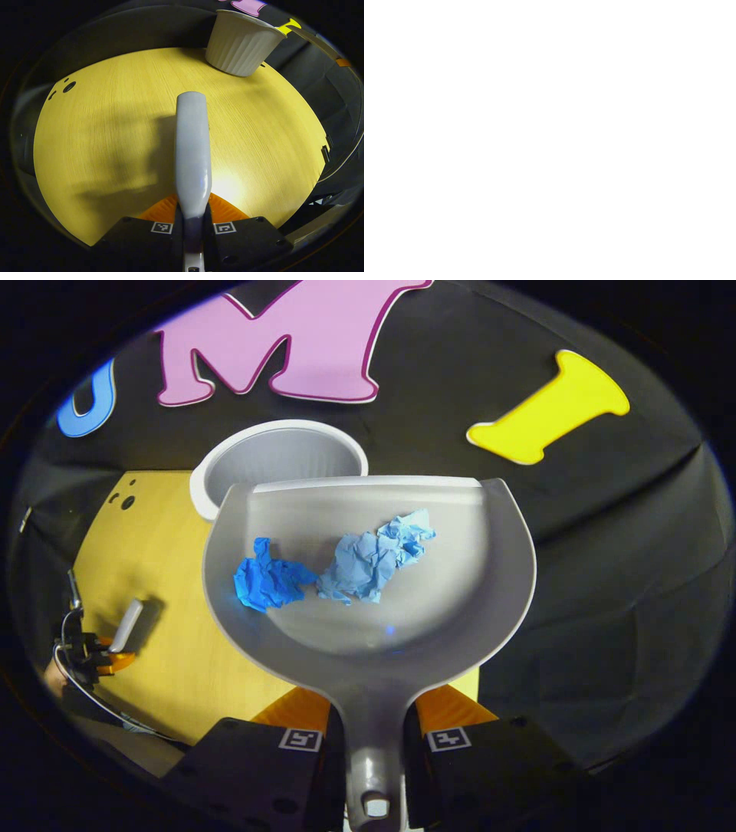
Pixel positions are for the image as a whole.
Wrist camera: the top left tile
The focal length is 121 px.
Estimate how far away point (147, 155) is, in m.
0.15
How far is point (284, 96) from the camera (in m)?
0.30
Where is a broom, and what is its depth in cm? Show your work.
Location: (192, 151)
Edges: (175, 181), (211, 181)
Size in pixels = 211 - 175 = 36 px
Real size ≈ 3.1 cm
Distance from the camera = focal length * real size / size in pixels = 121 * 3.1 / 36 = 10.4 cm
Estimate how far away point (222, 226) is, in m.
0.06
